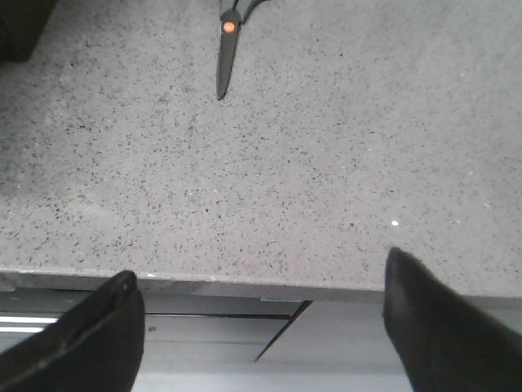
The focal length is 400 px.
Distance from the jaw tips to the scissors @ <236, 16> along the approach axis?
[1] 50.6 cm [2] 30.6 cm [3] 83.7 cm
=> [2] 30.6 cm
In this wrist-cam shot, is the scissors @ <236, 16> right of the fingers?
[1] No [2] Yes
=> [1] No
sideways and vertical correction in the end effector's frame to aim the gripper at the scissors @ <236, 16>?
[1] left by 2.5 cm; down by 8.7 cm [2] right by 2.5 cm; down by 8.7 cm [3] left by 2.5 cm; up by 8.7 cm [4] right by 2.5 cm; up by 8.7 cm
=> [3] left by 2.5 cm; up by 8.7 cm
